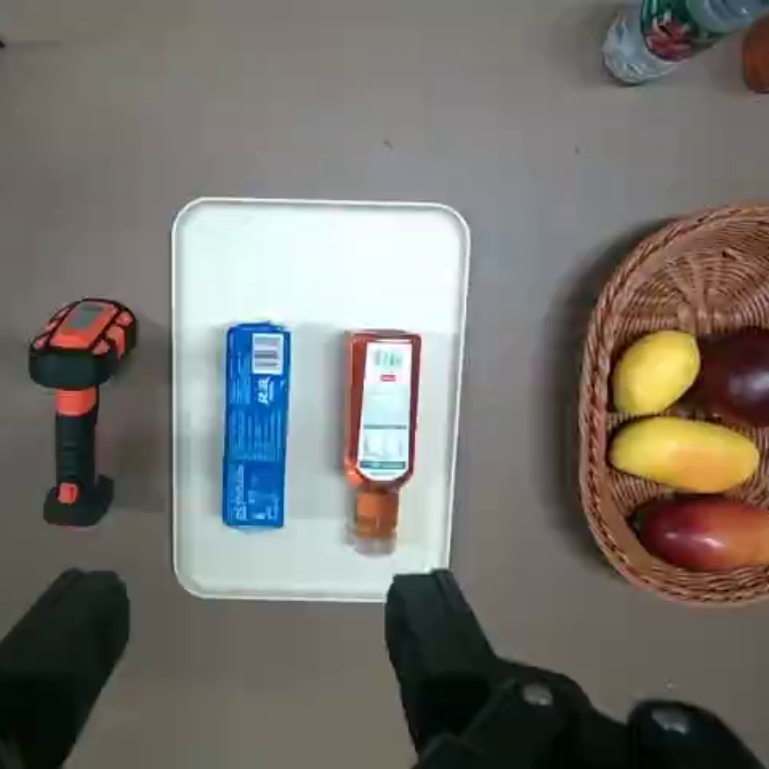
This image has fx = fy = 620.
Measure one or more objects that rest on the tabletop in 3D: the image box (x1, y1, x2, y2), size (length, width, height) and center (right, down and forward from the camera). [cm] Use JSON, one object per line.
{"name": "orange black barcode scanner", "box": [29, 298, 138, 527], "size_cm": [18.8, 6.6, 9.2], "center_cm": [-25.7, 2.1, 51.1]}

